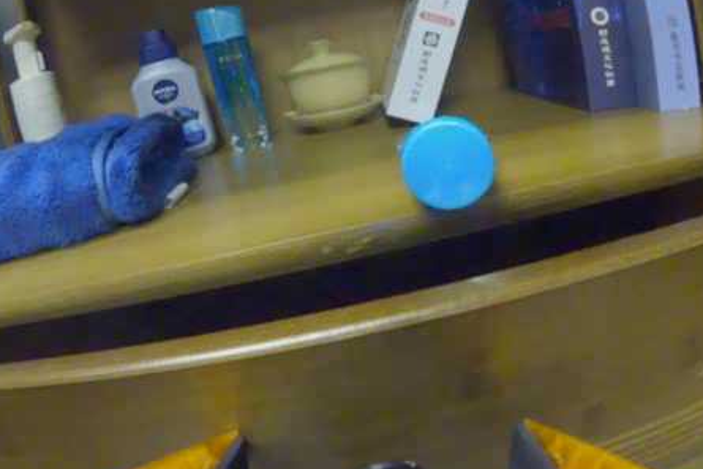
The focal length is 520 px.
Taking error as where the robot ended minus where it should be, in image x increasing rightward: if it should be at the blue round lid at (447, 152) but ended at the small white bottle at (166, 89), is the error negative or positive? Answer: Negative
Using a depth slice that isolates whichever of the blue round lid and the small white bottle at (166, 89) is nearer, would the slice contain the small white bottle at (166, 89)? Answer: No
Suppose the camera were aimed squarely at the small white bottle at (166, 89). Which way, left or right, should it pan to center the blue round lid? Answer: Right
